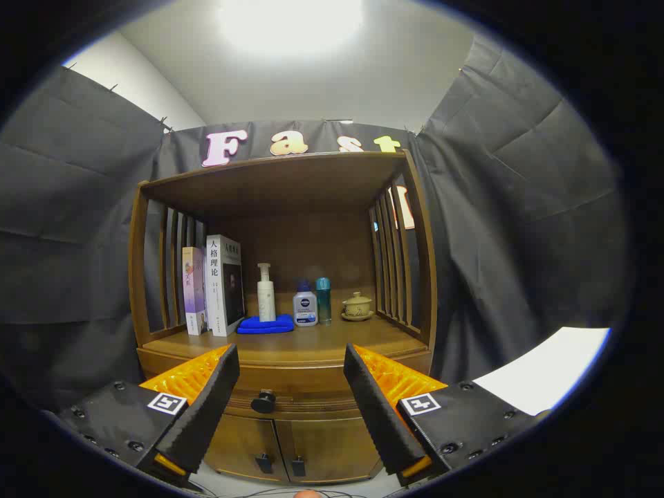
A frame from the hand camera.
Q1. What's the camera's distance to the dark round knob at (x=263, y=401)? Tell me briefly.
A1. Around 24.5 cm.

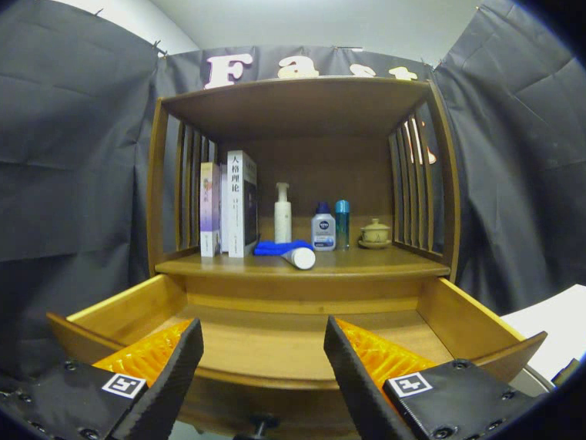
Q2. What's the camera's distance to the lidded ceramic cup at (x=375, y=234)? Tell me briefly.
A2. Around 61.0 cm.

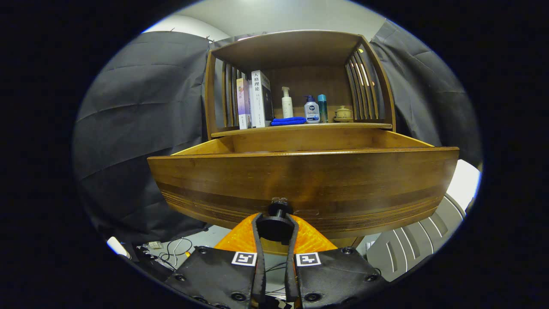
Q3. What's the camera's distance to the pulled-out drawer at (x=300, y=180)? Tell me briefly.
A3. Around 13.9 cm.

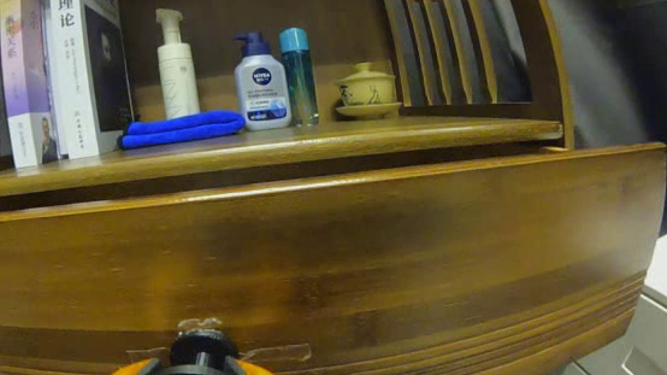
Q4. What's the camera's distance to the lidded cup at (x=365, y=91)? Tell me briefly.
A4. Around 48.4 cm.

